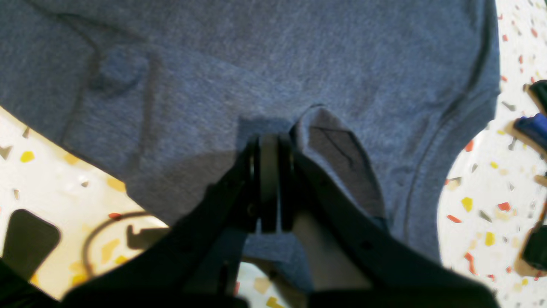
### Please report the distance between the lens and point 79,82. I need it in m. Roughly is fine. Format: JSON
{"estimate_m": 0.14}

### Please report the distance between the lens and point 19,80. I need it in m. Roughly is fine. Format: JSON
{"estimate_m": 0.14}

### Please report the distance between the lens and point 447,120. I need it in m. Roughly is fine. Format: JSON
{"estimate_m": 0.20}

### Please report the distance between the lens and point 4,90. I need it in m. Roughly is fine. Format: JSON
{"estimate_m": 0.13}

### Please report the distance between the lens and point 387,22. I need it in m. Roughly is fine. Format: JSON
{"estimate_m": 0.20}

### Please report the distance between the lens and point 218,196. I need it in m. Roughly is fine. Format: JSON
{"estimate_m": 0.08}

